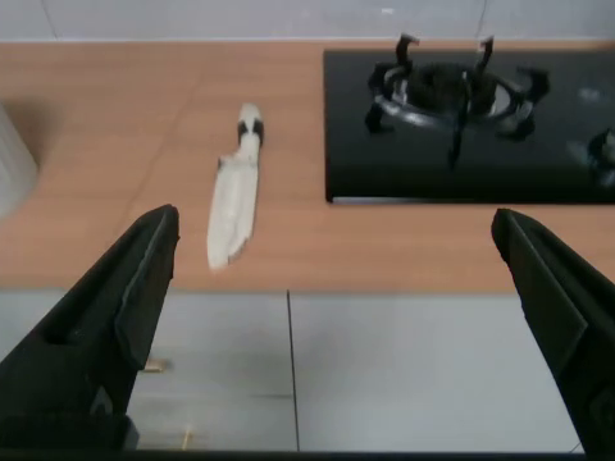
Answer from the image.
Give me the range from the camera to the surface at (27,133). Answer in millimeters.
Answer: Approximately 469 mm
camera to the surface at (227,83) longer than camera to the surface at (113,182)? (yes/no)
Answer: Yes
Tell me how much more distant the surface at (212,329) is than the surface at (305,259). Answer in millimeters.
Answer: Approximately 66 mm
